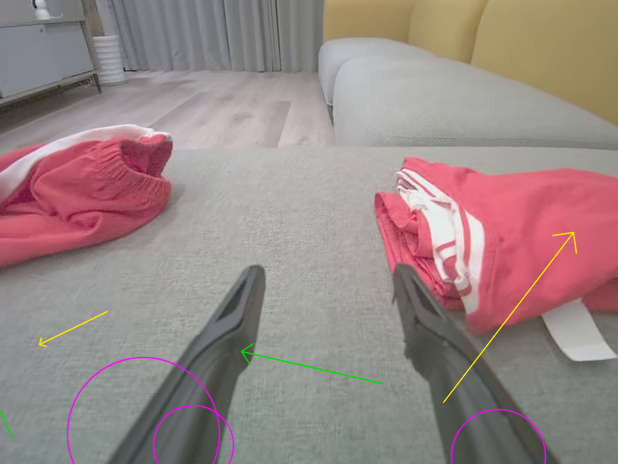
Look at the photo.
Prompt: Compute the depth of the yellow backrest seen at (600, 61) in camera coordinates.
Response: about 29.3 inches

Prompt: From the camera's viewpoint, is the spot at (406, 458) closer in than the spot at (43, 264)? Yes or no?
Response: yes

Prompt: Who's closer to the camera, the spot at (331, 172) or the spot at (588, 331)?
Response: the spot at (588, 331)

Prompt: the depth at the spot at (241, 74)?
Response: about 127.8 inches

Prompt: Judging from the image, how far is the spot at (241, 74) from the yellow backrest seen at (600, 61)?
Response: about 120.2 inches

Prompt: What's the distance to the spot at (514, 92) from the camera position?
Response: about 30.7 inches

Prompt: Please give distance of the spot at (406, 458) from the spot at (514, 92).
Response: about 36.1 inches

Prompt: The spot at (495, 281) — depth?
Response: about 6.2 inches

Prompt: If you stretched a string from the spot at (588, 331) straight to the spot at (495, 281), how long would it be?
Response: about 2.4 inches

